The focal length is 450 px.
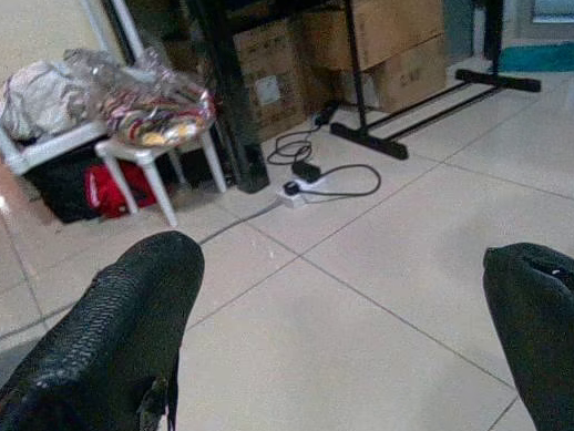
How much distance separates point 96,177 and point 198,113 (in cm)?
39.6

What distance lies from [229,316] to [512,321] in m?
0.921

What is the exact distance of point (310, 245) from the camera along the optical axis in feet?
3.623

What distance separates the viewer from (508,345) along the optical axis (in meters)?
0.089

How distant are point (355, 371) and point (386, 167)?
0.702 m

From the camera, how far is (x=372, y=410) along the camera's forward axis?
73.1 cm

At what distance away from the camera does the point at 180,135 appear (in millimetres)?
1192

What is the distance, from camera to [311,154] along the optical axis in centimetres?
150.2

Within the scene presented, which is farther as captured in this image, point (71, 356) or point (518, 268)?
point (518, 268)

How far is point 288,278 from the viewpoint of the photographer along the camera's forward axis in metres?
1.028

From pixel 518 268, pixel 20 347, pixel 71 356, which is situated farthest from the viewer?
pixel 20 347

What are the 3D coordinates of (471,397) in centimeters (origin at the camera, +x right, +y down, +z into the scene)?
(29.9, 29.5, 71.0)

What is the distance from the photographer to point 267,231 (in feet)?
3.929

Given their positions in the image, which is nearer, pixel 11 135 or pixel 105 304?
pixel 105 304

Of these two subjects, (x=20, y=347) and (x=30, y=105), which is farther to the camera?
(x=30, y=105)

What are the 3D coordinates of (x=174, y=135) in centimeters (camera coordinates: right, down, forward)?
(-28.9, -20.6, 119.0)

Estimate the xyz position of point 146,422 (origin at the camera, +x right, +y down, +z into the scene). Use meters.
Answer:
(-0.021, 0.032, 0.069)

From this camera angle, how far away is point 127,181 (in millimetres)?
1380

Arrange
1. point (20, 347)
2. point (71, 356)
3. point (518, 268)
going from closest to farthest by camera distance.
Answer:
point (71, 356) → point (518, 268) → point (20, 347)

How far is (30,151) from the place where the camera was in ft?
4.355

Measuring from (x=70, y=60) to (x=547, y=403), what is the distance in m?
1.442

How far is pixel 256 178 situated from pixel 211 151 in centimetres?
15.6

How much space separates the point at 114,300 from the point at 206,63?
1.243 meters
